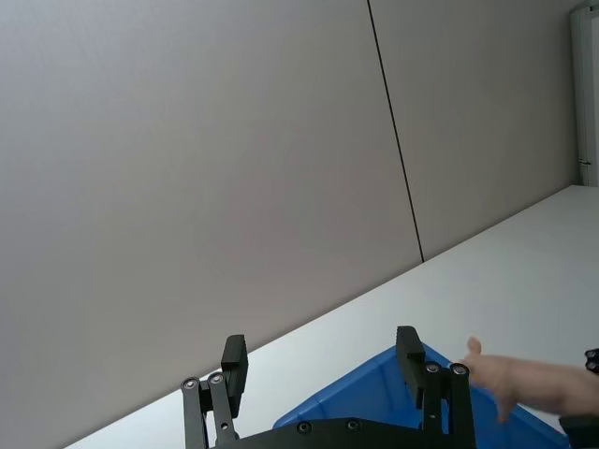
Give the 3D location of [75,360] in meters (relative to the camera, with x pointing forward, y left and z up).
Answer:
(0.492, 0.304, -0.191)

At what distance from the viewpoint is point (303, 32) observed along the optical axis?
0.542 meters

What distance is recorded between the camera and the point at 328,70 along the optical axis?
0.566m

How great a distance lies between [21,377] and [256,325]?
0.316 m

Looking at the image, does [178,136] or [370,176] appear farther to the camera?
[370,176]

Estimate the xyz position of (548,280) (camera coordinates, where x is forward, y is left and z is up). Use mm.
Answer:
(537, -364, -90)

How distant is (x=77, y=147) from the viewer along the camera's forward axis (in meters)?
0.459

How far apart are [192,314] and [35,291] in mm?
202

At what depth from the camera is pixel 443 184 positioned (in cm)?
68.9

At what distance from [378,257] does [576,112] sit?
0.532m

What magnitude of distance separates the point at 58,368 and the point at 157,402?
0.140 metres

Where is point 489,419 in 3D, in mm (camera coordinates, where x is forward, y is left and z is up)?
(321, -166, -176)

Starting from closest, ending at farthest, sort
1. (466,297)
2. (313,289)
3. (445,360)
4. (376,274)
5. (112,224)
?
(445,360) → (112,224) → (466,297) → (313,289) → (376,274)

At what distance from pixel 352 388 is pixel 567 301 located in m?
0.327

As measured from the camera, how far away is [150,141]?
49.0 centimetres

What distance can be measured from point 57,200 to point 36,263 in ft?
0.275

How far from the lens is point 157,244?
0.516 metres

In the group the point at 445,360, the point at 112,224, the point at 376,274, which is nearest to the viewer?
the point at 445,360

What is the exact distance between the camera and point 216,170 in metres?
0.530

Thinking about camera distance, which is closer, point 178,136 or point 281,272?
point 178,136

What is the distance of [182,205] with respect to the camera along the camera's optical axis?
52.0 cm

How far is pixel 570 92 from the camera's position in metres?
0.755

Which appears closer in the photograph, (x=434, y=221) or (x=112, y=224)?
(x=112, y=224)
